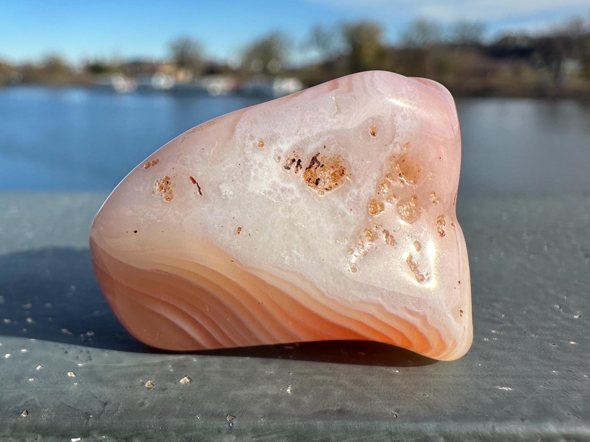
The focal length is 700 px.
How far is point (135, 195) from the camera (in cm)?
10.4
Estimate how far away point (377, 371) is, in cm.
10.1
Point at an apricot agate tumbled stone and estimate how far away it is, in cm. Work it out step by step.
Position in the image: (296, 224)
Edges: (93, 260), (456, 195)
Size in pixels = √((456 − 93)² + (260 − 195)²) = 369 px
Real size ≈ 5.4 cm
Depth = focal length × real size ÷ size in pixels = 700 × 5.4 ÷ 369 = 10.2 cm
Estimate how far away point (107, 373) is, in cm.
9.9
